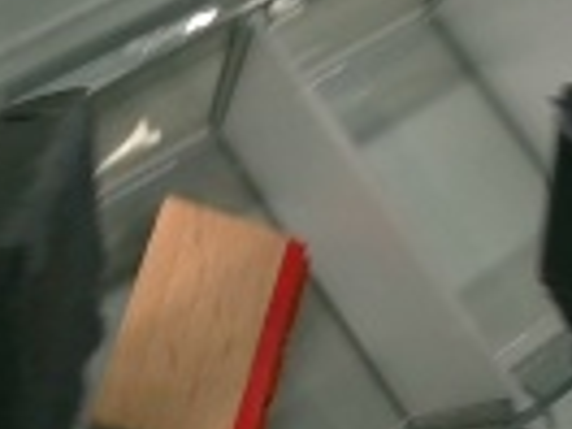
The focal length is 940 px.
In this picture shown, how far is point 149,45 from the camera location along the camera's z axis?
0.421 feet

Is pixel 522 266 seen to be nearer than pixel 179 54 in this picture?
No

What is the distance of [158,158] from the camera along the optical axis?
0.519ft

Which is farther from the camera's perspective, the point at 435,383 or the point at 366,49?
the point at 366,49

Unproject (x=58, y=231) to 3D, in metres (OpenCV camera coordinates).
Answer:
(-0.021, 0.002, 0.087)

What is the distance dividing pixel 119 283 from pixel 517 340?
68 millimetres

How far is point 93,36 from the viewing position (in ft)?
0.439

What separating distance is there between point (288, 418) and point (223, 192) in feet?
0.126

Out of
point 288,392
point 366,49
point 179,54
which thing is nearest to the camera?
point 179,54

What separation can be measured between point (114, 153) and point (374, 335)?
0.171 ft

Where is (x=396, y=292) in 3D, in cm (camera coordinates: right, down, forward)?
(1.5, 1.1, 13.1)

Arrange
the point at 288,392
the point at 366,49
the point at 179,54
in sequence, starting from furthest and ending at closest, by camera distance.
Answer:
1. the point at 366,49
2. the point at 288,392
3. the point at 179,54

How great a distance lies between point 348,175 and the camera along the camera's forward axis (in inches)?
4.90

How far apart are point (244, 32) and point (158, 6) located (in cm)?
1.6

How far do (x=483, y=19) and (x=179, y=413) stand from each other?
8.6cm

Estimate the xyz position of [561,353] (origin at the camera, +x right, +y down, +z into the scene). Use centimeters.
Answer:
(4.6, 2.3, 16.1)

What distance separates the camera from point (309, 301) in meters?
0.156

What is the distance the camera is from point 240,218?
0.517ft

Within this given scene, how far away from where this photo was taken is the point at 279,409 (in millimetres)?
151

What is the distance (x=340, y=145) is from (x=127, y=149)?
0.048 meters

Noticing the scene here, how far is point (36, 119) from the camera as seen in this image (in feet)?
0.327

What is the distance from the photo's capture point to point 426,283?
121mm
